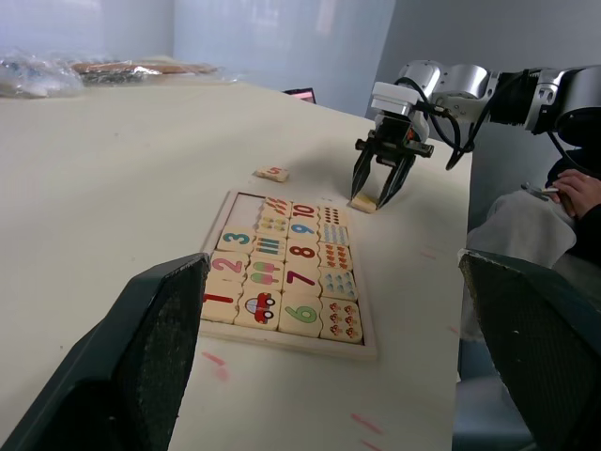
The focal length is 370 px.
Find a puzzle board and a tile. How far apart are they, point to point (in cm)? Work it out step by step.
Puzzle board: at (285, 287), depth ≈ 26.6 cm
Tile: at (299, 314), depth ≈ 24.5 cm
Gap in the image plane ≈ 1.8 cm
Depth gap = 26.6 - 24.5 = 2.1 cm
Distance = √(gap in the image plane² + depth gap²) = √(1.8² + 2.1²) = 2.8 cm
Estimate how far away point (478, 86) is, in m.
0.406
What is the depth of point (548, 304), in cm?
6.8
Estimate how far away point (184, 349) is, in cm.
8.2
